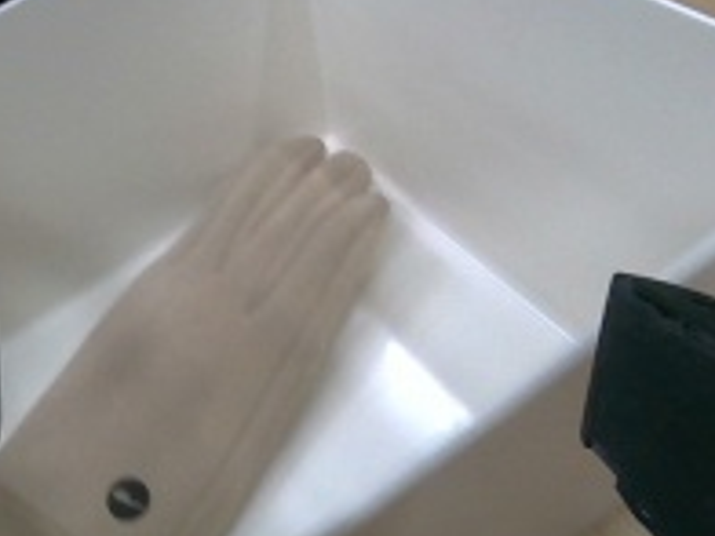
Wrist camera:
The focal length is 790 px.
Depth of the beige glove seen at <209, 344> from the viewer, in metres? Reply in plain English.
Approximately 0.314 m.
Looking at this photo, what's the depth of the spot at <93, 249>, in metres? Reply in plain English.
I'd say 0.332 m.
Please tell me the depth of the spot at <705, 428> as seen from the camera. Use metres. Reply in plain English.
Estimated at 0.088 m.
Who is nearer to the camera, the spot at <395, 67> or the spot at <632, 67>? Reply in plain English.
The spot at <632, 67> is closer to the camera.
